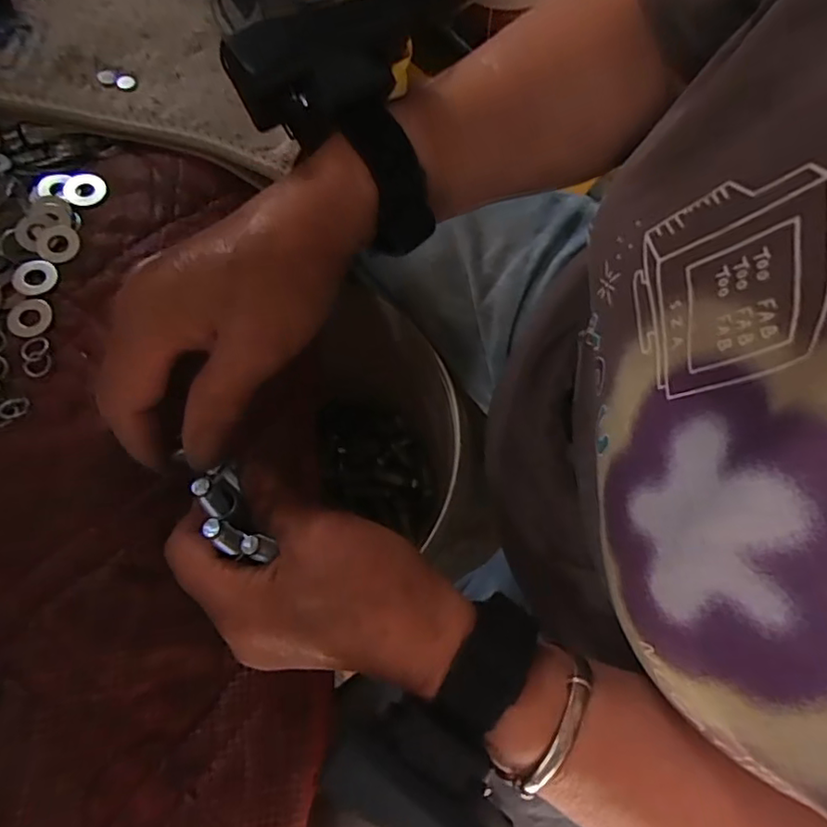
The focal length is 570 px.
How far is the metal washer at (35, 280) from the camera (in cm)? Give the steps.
Edge pixels: (10, 278), (58, 278)
Physical span ≈ 2.5 cm
Apparent span = 58 - 10 = 48 px
Depth = focal length * physical span / apparent span = 570 * 2.5 / 48 = 29.7 cm
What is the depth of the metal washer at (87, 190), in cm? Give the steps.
Edge pixels: (61, 190), (107, 190)
Physical span ≈ 2.6 cm
Apparent span = 107 - 61 = 46 px
Depth = focal length * physical span / apparent span = 570 * 2.6 / 46 = 32.2 cm
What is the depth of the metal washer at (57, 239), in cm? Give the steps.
Edge pixels: (35, 244), (80, 244)
Physical span ≈ 2.4 cm
Apparent span = 80 - 35 = 45 px
Depth = focal length * physical span / apparent span = 570 * 2.4 / 45 = 30.4 cm
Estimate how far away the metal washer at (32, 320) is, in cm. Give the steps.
Edge pixels: (6, 318), (53, 318)
Physical span ≈ 2.4 cm
Apparent span = 53 - 6 = 47 px
Depth = focal length * physical span / apparent span = 570 * 2.4 / 47 = 29.1 cm
